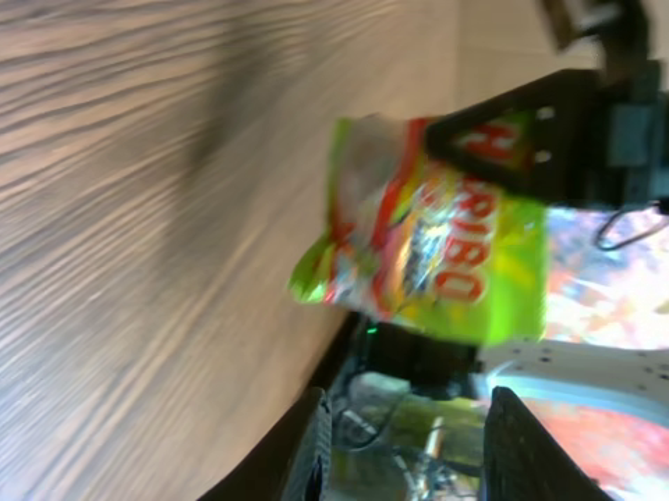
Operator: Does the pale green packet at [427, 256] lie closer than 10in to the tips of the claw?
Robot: Yes.
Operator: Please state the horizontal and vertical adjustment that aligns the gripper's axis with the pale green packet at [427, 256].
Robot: 0.5in to the right and 1.3in down.
